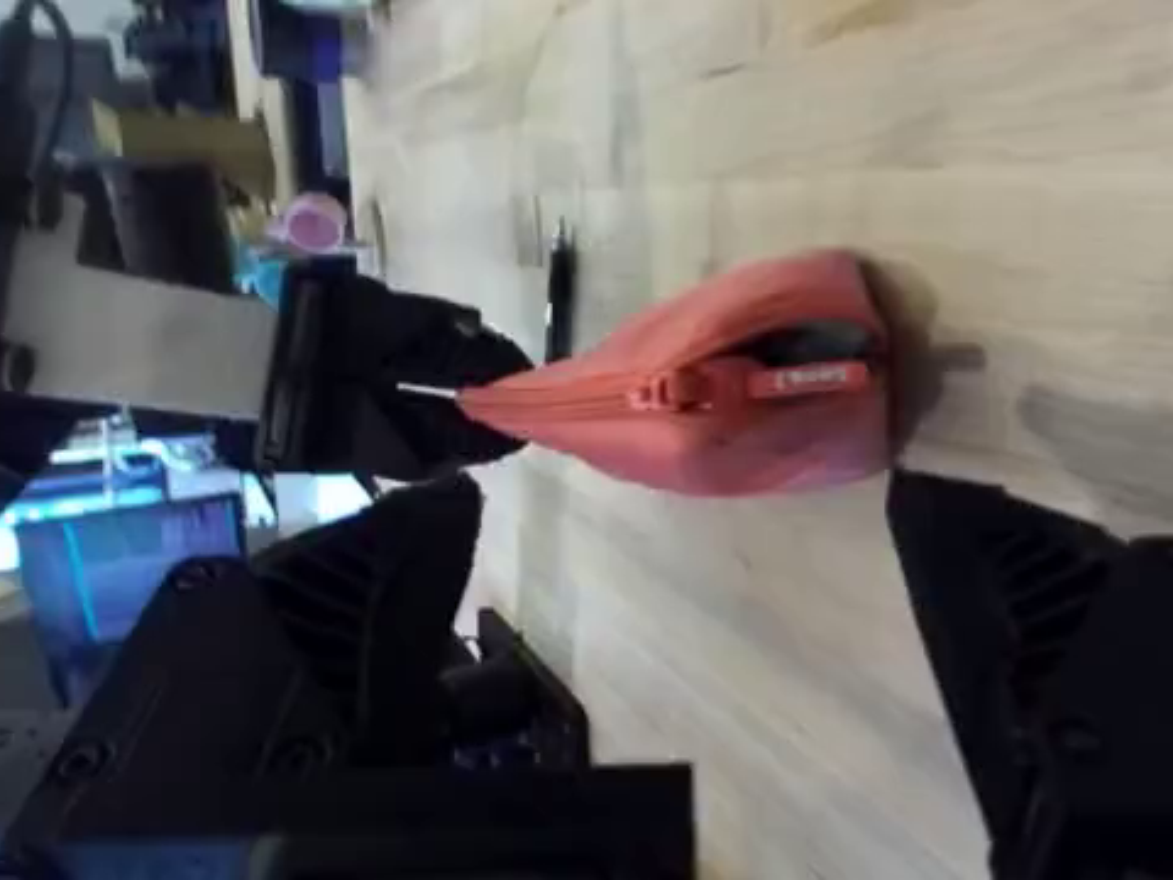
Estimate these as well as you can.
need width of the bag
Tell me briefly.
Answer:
roughly 6.3 centimetres
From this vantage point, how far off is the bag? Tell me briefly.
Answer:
26.9 centimetres or so.
